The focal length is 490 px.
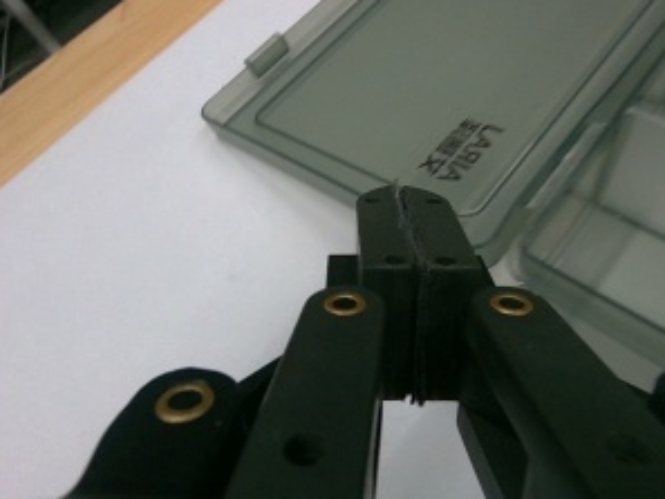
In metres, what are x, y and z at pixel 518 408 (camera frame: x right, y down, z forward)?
(0.024, 0.020, 0.060)

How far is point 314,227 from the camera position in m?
0.171

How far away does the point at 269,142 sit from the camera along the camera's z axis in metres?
0.185

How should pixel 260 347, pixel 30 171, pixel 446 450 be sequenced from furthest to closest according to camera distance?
pixel 30 171
pixel 260 347
pixel 446 450

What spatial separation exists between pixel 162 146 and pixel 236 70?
4.9 cm

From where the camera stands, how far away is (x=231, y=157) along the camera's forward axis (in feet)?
0.646

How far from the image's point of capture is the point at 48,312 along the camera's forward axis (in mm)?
181

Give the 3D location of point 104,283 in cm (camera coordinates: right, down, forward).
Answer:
(-8.3, 1.2, 18.1)

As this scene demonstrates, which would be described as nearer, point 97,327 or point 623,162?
point 623,162

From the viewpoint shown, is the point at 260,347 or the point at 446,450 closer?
the point at 446,450

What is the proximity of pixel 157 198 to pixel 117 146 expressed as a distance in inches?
1.60

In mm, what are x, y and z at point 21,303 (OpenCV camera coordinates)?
(-115, 20, 186)

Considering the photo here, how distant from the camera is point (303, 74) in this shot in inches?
7.97

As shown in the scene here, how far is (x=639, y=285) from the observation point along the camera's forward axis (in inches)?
5.25

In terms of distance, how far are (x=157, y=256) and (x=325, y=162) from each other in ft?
0.231

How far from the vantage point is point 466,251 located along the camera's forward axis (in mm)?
90

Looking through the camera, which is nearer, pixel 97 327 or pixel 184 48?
pixel 97 327

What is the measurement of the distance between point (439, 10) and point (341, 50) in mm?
47

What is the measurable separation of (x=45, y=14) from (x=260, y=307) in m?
1.895

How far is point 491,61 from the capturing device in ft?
0.607

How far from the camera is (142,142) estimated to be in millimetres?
214

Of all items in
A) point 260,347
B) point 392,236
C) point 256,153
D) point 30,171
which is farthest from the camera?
point 30,171

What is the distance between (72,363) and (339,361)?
5.38 inches
